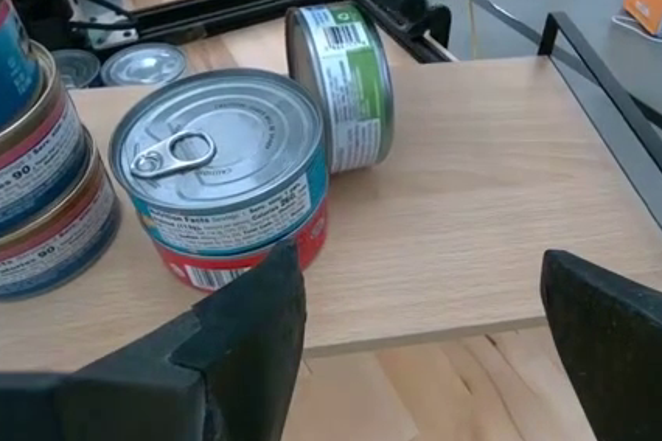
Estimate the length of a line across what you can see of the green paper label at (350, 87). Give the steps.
Physical size ≈ 7.7 cm
Endpoints: (336, 6), (365, 164)
Size in the image = √((365 - 336)² + (164 - 6)²) = 161 px
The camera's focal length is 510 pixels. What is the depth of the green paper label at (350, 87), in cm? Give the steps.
Distance from the camera = focal length × physical size / size in the image = 510 × 7.7 / 161 = 24.4 cm
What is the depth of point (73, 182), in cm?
20.9
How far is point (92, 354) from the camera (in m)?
0.203
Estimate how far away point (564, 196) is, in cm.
27.3
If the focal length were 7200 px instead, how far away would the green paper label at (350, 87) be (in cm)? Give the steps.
Distance from the camera = focal length × physical size / size in the image = 7200 × 7.7 / 161 = 344.3 cm
